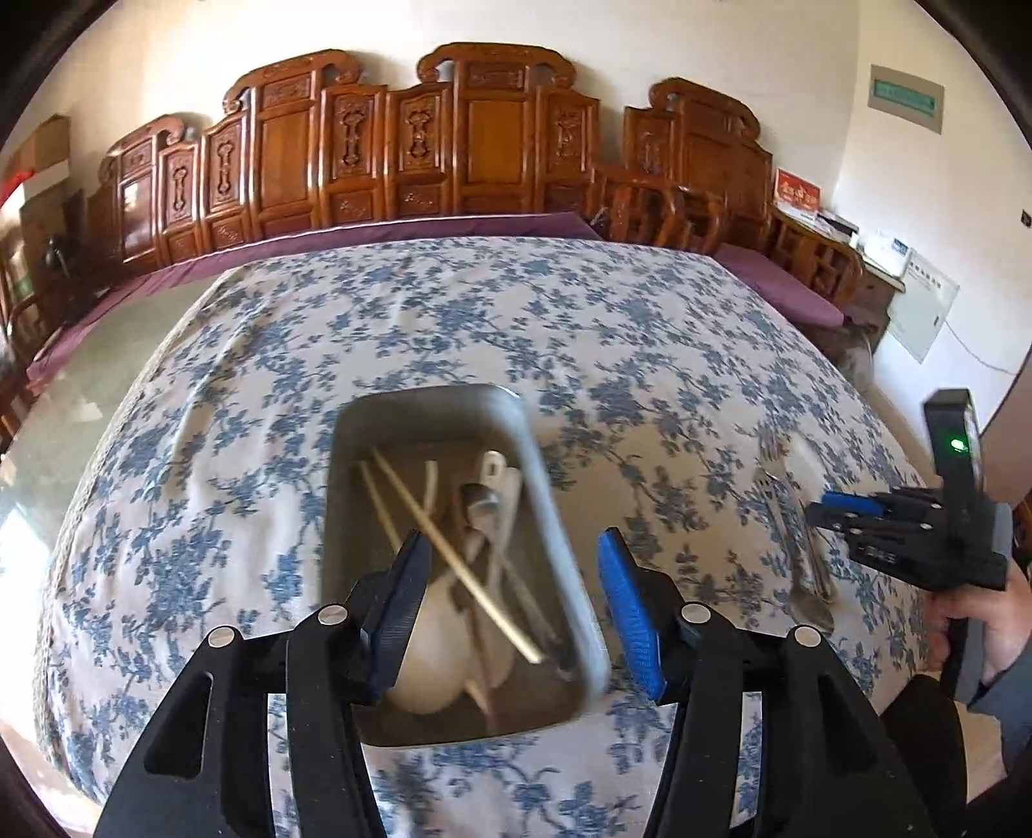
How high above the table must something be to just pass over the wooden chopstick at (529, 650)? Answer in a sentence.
Measured up from the table, the highest point of the wooden chopstick at (529, 650) is at 42 mm.

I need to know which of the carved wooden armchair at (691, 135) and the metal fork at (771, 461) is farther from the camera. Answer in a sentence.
From the camera's viewpoint, the farther of the carved wooden armchair at (691, 135) and the metal fork at (771, 461) is the carved wooden armchair.

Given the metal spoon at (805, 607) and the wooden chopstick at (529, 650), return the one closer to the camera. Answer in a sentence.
The metal spoon at (805, 607) and the wooden chopstick at (529, 650) differ in depth, and the closer of them is the wooden chopstick.

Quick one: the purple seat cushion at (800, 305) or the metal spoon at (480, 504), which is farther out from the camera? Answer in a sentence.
As for the metal spoon at (480, 504) and the purple seat cushion at (800, 305), the farther away is the purple seat cushion.

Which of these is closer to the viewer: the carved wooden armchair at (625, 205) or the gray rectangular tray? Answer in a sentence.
Depth-wise, of the carved wooden armchair at (625, 205) and the gray rectangular tray, the nearer is the gray rectangular tray.

